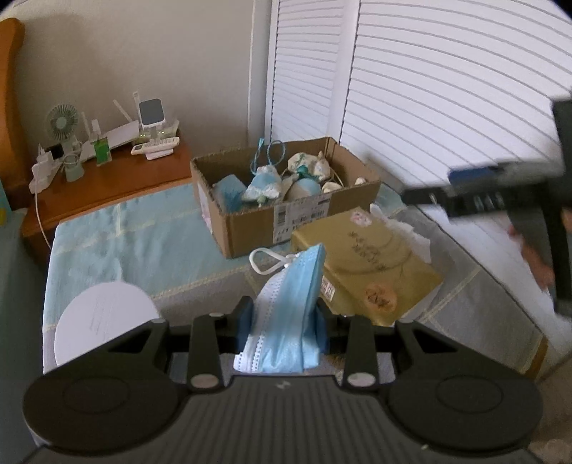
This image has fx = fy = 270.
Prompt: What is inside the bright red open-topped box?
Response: The open-topped box is brown, not red; it holds small blue and whitish items.

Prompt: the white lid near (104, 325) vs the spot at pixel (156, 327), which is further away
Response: the white lid near (104, 325)

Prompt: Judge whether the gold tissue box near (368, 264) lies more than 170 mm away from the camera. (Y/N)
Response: Y

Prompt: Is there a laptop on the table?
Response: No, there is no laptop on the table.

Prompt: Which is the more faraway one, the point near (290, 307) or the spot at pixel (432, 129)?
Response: the spot at pixel (432, 129)

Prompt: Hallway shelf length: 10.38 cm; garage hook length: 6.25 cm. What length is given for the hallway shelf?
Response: The hallway shelf's length is given as 10.38 cm.

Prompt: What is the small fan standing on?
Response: The brown wooden surface

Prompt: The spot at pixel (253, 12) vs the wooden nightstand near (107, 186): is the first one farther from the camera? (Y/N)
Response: Y

